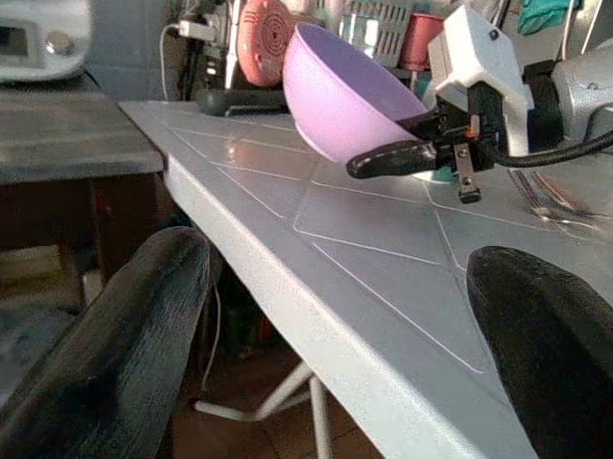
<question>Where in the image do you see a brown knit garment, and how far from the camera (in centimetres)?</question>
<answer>No brown knit garment visible</answer>
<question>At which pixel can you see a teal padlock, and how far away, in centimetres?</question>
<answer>Not in frame</answer>
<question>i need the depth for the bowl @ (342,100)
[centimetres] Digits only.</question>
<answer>27.4</answer>
